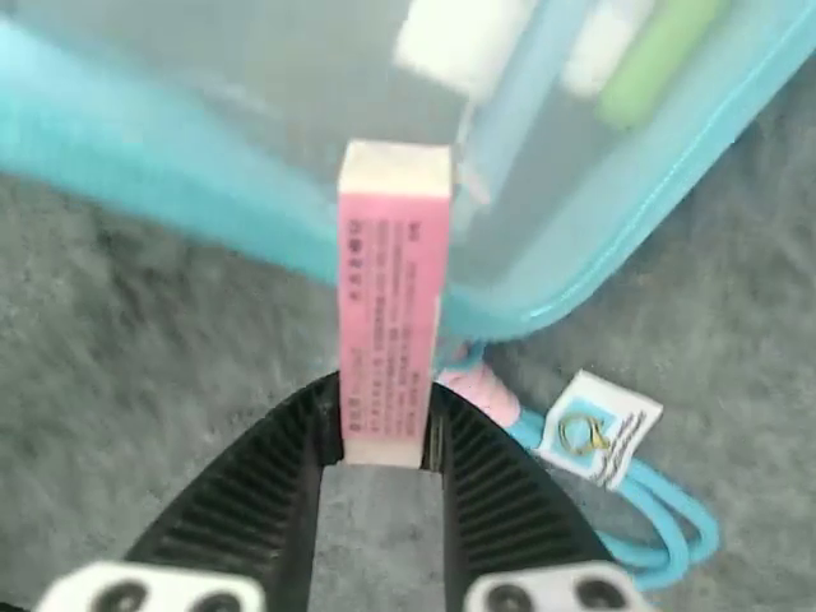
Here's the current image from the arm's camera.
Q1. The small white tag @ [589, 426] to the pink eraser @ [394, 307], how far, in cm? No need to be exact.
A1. ~10 cm.

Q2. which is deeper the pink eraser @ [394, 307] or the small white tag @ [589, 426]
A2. The small white tag.

